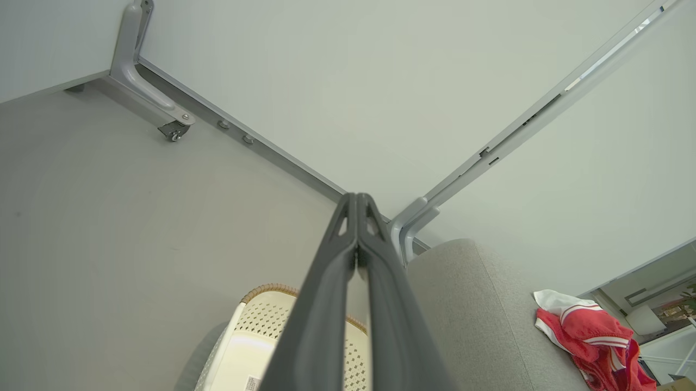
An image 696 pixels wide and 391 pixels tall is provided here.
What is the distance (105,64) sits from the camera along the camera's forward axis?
56.8cm

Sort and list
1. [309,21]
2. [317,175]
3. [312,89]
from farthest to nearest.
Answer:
[317,175], [312,89], [309,21]

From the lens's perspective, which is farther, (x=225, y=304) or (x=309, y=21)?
(x=309, y=21)

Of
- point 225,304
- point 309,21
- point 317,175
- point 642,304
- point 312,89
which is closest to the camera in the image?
point 225,304

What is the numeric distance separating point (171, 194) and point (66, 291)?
10.37 inches

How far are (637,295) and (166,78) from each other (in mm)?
5546

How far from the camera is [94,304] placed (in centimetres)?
39.8

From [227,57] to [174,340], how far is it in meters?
0.657

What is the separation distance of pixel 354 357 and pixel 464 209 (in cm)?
66.3

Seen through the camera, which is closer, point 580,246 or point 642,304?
point 580,246

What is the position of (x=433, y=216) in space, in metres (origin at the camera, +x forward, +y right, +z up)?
(0.961, 0.307, -0.106)

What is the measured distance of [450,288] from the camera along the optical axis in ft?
2.064

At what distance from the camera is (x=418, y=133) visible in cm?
80.1

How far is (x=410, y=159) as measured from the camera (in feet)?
2.798

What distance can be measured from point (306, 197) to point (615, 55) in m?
0.946

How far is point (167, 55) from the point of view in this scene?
69.3cm

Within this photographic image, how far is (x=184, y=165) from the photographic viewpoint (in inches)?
26.33

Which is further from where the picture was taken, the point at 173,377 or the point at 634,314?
the point at 634,314

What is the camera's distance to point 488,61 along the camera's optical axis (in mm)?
678

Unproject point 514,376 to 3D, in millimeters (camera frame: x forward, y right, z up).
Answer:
(440, 285, -324)

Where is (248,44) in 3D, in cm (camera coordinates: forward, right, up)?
(67.5, -25.6, 36.8)

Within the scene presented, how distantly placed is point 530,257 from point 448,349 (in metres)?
0.783

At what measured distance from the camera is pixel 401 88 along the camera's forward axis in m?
0.727
